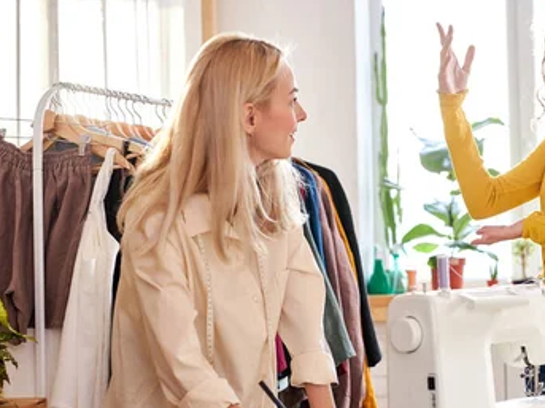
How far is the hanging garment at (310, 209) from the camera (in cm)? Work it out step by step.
Edges: (300, 163), (322, 259)
True size ≈ 25.6 cm
Apparent size = √((322 − 300)² + (259 − 163)²) = 98 px
Focal length ≈ 1150 px
Depth = focal length × true size ÷ apparent size = 1150 × 25.6 ÷ 98 = 300.4 cm
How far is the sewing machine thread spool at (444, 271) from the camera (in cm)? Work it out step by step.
Edges: (443, 254), (443, 291)
True size ≈ 5.7 cm
Apparent size = 291 − 254 = 37 px
Depth = focal length × true size ÷ apparent size = 1150 × 5.7 ÷ 37 = 177.2 cm
